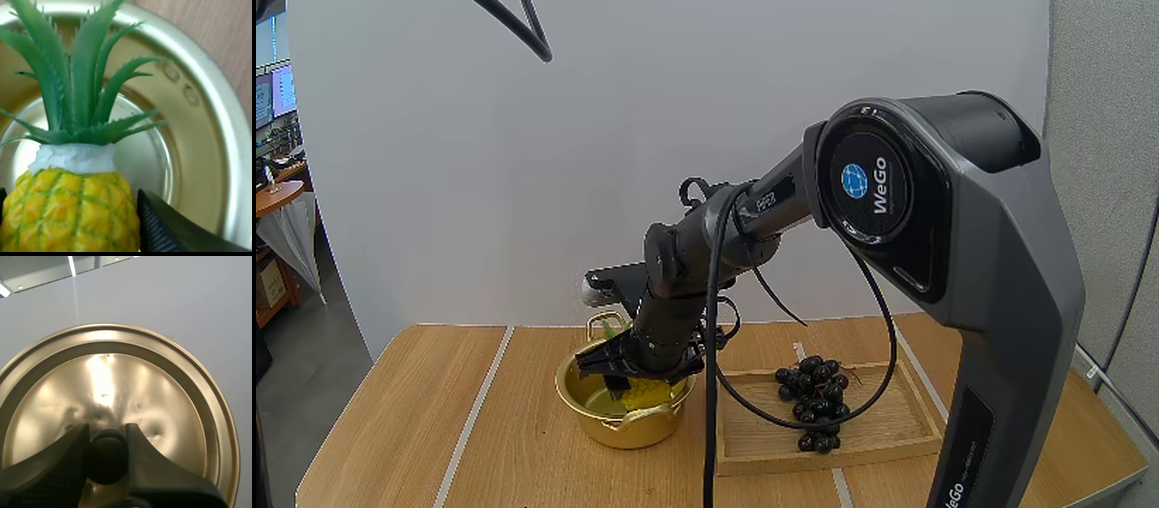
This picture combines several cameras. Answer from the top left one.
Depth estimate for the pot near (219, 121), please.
About 105 mm
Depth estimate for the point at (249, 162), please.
About 100 mm
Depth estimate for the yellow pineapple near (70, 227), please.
About 80 mm
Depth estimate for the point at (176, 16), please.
About 196 mm
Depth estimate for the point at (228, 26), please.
About 194 mm
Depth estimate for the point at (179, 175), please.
About 160 mm
